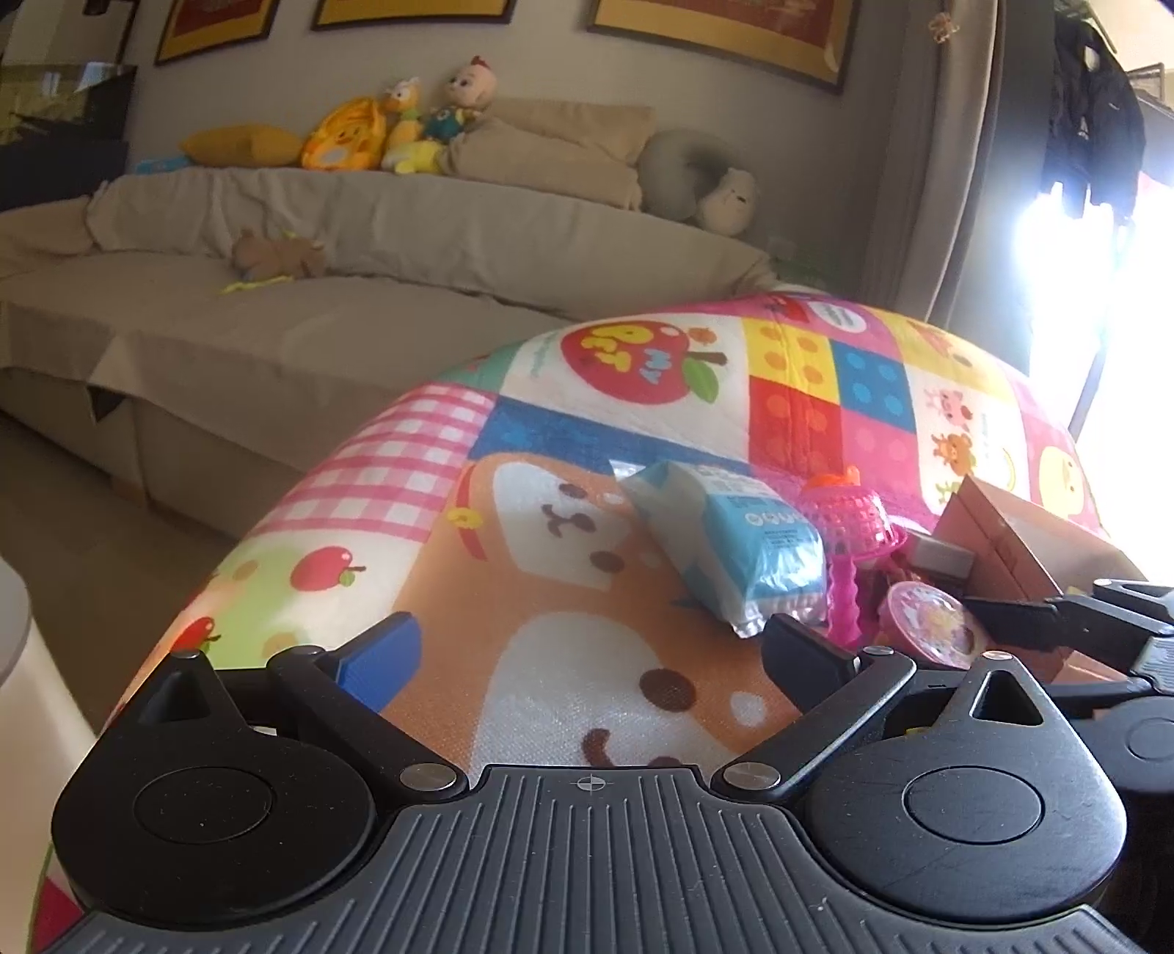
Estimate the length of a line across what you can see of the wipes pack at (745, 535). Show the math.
Real size ≈ 6.4 cm
Endpoints: (680, 578), (792, 506)
Size in the image = √((792 − 680)² + (578 − 506)²) = 133 px
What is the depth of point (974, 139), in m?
0.631
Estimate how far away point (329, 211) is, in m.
1.173
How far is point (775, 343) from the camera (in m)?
0.502
